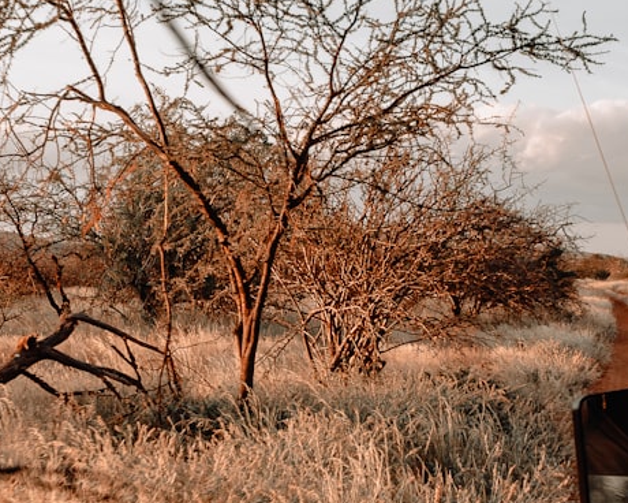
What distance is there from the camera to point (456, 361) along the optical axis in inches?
420

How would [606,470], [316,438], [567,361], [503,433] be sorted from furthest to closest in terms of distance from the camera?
[567,361], [503,433], [316,438], [606,470]

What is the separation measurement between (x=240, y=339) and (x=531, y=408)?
3798 millimetres

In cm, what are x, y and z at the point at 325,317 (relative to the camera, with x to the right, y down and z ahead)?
(11, 78, 894)

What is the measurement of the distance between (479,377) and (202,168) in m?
4.71

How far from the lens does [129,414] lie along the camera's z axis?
19.2 ft

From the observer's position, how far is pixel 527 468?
612 cm

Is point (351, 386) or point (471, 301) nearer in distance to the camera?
point (351, 386)

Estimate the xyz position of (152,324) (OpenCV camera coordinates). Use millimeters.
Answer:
(-3295, 1480, 14988)

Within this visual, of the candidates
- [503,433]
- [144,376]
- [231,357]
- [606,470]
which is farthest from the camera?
[231,357]

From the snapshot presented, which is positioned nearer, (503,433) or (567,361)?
(503,433)

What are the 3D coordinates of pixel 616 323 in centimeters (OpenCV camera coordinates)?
(854, 207, 2260)

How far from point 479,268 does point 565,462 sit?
3378 millimetres

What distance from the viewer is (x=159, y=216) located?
13564 millimetres

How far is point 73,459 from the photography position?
449cm

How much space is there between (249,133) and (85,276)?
12.1 meters

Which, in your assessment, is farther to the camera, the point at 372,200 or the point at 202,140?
the point at 372,200

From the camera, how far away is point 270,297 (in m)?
9.72

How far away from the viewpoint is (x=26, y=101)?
4.80 m

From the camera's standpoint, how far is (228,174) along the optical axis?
6.24 meters

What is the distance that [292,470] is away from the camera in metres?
4.66

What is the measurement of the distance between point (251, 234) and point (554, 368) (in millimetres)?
6356

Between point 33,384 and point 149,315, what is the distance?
900 cm
